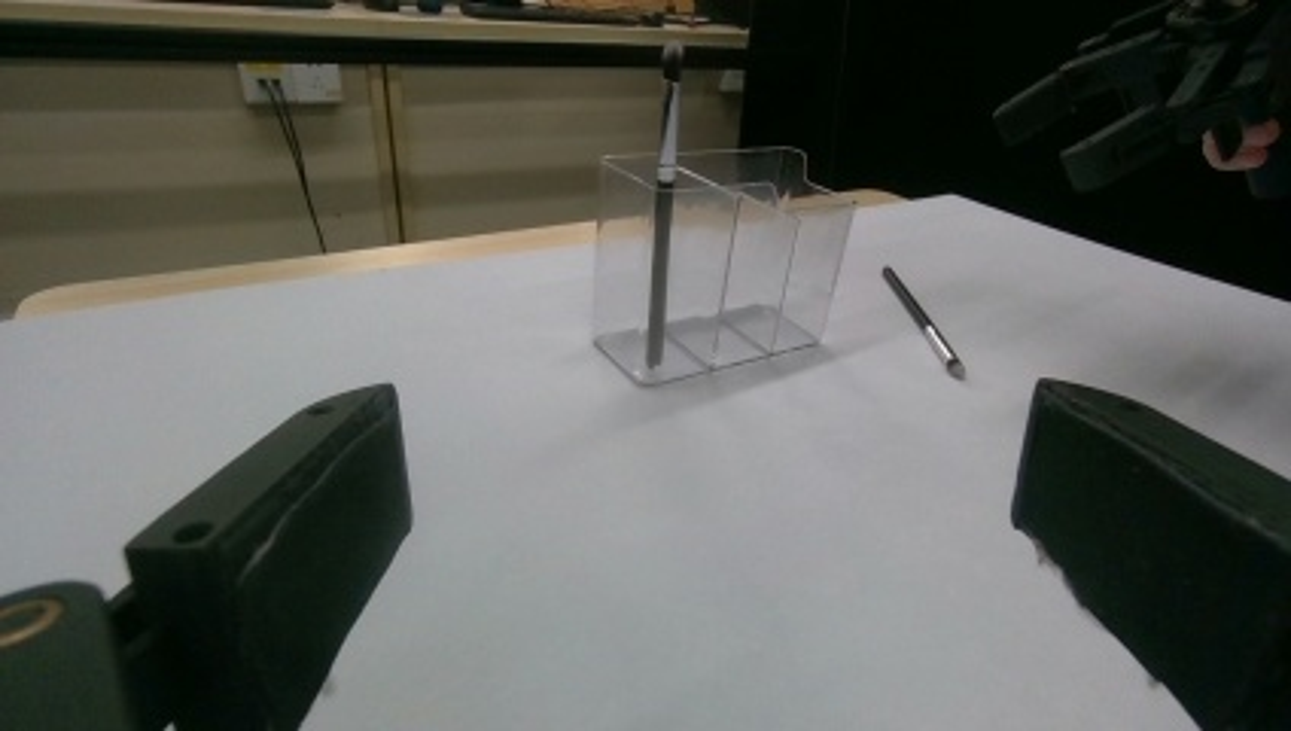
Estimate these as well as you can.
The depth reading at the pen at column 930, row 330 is 410 mm.
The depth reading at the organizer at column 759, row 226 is 317 mm.
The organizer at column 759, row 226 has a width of 133 mm.
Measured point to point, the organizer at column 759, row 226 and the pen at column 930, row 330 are 160 mm apart.
